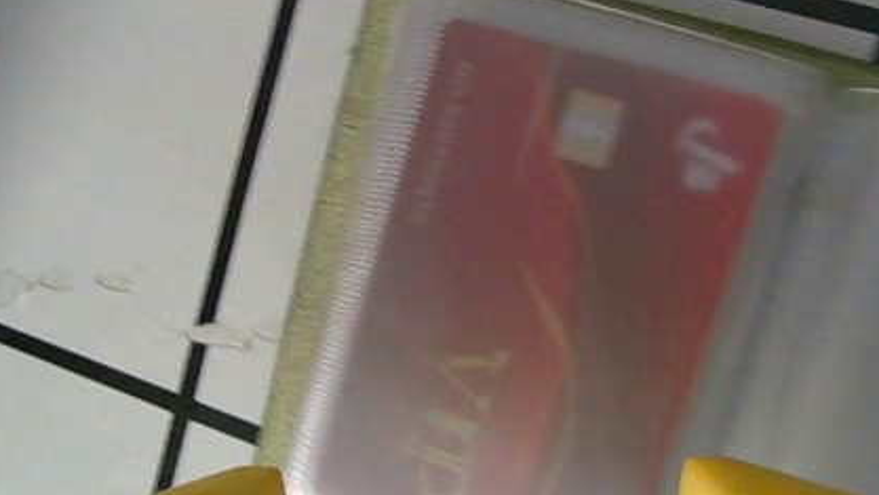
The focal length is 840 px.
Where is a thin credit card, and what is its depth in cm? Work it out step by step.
Pixel: (576, 194)
Endpoints: (374, 268), (701, 367)
Size in the image = sqrt((701 - 374)^2 + (367 - 268)^2) = 342 px
Real size: about 5.5 cm
Distance = focal length * real size / size in the image = 840 * 5.5 / 342 = 13.5 cm
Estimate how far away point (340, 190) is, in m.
0.15
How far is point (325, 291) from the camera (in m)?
0.15
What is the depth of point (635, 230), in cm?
12.8
